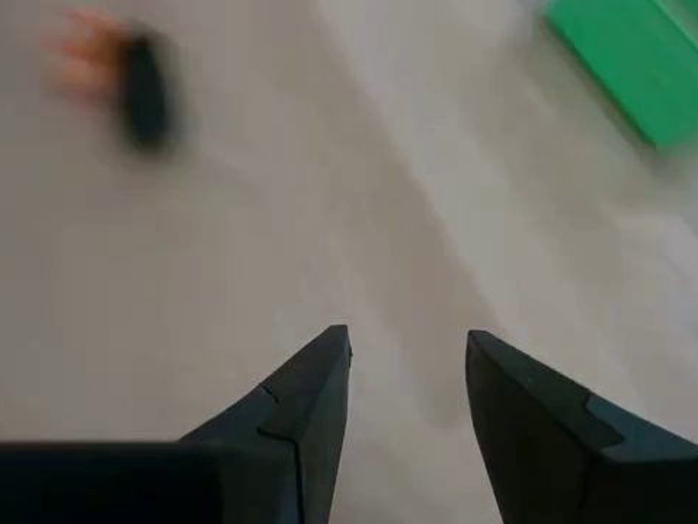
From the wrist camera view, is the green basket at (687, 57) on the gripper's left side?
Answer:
No.
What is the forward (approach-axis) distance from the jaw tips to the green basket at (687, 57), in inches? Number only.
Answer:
6.5
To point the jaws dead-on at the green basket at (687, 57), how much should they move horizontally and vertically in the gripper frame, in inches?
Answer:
right 6.0; up 2.8
